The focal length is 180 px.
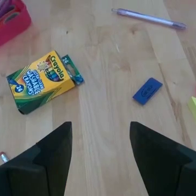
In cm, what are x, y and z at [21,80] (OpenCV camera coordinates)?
(-12.6, -2.8, 28.1)

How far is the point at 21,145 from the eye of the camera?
263 millimetres

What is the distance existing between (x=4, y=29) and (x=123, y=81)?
0.260 metres

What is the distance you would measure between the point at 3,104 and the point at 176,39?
1.046 feet

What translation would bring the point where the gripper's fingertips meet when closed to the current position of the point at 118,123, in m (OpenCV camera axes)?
(0.027, 0.018, 0.151)

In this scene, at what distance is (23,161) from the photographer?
0.059 metres

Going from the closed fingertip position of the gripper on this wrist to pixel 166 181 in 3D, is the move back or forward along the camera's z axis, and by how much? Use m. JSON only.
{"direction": "back", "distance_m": 0.041}

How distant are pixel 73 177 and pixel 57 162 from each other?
18.5cm

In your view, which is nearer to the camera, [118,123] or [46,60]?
[118,123]

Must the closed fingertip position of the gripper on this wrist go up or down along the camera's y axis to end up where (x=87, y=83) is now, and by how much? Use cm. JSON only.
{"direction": "up", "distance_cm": 4.5}

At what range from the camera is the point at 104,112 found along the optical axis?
10.65 inches

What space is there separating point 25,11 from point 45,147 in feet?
1.175

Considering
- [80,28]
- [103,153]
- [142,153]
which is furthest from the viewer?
[80,28]

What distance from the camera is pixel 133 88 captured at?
28.1 cm

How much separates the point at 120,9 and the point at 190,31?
5.31 inches

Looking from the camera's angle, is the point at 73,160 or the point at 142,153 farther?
the point at 73,160

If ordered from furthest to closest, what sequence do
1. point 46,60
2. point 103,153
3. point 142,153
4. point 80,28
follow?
point 80,28 → point 46,60 → point 103,153 → point 142,153

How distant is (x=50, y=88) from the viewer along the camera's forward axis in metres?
0.270

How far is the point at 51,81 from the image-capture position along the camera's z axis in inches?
10.78

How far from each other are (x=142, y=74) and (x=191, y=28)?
12.6 centimetres

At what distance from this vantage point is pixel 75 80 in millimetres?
289

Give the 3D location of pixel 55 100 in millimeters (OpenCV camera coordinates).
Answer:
(-70, 4, 288)

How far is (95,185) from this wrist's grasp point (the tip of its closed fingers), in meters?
0.154

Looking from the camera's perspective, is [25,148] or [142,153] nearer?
[142,153]

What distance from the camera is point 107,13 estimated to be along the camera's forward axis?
1.166ft

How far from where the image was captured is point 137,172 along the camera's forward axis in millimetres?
232

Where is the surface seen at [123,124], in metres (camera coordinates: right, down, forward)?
(0.037, 0.038, 0.260)
